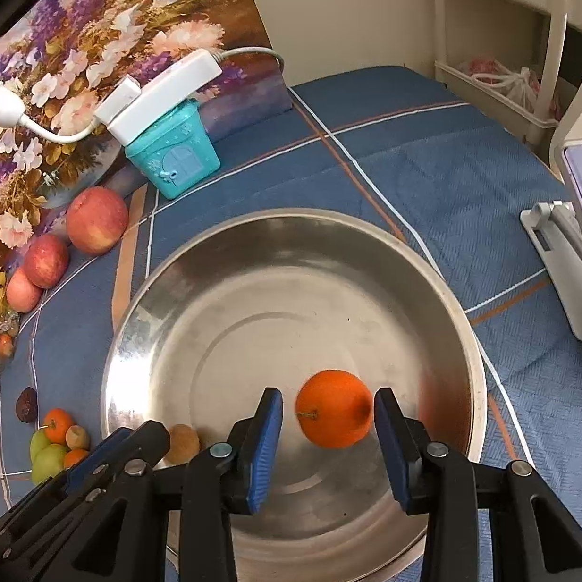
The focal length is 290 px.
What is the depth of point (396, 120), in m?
0.237
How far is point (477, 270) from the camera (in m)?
0.166
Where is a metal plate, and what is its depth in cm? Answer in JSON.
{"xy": [273, 298], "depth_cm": 18.4}
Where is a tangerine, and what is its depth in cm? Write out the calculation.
Pixel: (333, 402)
Endpoints: (333, 369), (333, 448)
Size in the image = 448 - 369 = 79 px
Real size ≈ 3.4 cm
Depth = focal length * real size / size in the image = 290 * 3.4 / 79 = 12.5 cm
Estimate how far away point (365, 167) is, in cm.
21.4
